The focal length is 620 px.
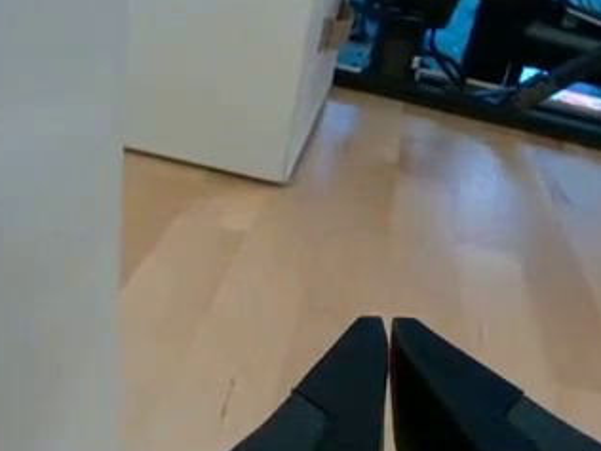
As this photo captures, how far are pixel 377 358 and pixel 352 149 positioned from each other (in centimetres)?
46.7

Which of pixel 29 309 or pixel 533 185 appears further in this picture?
pixel 533 185

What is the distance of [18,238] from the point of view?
0.126 m

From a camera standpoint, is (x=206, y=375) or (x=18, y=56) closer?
(x=18, y=56)

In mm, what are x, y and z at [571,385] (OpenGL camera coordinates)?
(143, -84, -318)

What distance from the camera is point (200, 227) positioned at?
390mm

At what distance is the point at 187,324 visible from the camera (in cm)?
31.0

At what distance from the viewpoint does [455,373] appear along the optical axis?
0.080 meters

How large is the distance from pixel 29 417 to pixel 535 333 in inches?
11.39

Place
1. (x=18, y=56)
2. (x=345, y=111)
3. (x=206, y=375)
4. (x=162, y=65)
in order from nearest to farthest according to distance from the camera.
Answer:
(x=18, y=56), (x=206, y=375), (x=162, y=65), (x=345, y=111)

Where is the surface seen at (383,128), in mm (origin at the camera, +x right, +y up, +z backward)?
(82, 95, -606)

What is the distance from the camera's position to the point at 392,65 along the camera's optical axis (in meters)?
0.704

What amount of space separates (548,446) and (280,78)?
0.383m

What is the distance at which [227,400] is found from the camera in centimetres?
27.1

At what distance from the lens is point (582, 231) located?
0.487 meters

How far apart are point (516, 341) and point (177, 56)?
0.938 feet

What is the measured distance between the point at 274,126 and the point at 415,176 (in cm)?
14.4

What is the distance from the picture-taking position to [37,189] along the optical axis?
130 millimetres

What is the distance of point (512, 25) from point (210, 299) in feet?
2.281

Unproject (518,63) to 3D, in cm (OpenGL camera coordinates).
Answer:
(30.4, 22.5, -85.6)

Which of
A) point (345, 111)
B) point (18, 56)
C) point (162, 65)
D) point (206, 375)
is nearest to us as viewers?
point (18, 56)

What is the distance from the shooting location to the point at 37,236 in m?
0.133
